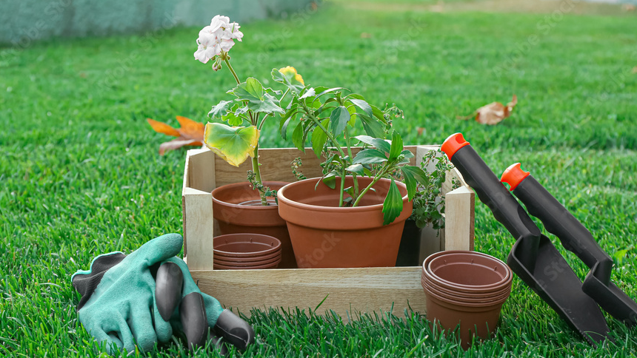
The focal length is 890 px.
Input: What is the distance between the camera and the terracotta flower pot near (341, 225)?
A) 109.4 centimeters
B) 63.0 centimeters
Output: A)
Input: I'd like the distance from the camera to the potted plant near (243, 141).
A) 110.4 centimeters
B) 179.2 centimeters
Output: A)
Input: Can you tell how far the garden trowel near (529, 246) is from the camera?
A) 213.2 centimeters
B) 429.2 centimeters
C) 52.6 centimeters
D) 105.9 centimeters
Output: D)
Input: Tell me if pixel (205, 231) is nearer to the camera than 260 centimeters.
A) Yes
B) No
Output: A)
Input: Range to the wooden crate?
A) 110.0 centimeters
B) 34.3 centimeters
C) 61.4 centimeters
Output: A)
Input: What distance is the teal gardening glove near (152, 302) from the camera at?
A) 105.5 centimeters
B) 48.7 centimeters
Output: A)
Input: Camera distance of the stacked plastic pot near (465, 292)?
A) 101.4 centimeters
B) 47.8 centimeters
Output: A)
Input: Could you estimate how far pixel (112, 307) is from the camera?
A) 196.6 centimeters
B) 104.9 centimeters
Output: B)
